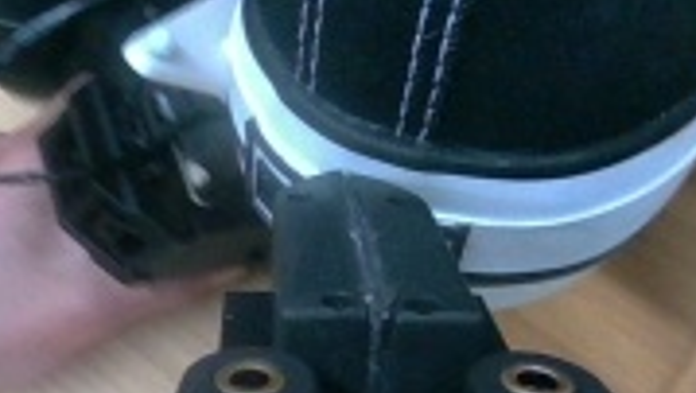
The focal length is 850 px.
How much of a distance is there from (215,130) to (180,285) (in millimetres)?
65

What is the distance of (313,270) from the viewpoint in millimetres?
89

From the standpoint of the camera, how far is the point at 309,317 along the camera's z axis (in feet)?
0.264

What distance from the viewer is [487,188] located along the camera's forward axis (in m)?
0.143

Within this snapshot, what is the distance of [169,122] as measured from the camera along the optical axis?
247 mm

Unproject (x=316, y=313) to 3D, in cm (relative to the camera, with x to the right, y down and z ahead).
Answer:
(-0.3, 1.1, 8.1)

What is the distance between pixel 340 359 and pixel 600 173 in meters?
0.075

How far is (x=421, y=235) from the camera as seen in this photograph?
97mm

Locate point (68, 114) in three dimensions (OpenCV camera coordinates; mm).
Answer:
(-86, -25, 252)

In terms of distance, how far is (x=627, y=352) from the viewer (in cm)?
33.8

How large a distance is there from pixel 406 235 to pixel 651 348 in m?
0.272

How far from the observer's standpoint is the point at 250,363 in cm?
7.6

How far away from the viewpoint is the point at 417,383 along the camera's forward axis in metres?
0.081

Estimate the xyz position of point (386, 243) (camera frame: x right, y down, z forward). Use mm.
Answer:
(4, 5, 95)

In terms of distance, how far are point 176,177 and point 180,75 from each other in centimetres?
6.4

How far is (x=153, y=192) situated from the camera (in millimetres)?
248

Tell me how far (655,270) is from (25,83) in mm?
283
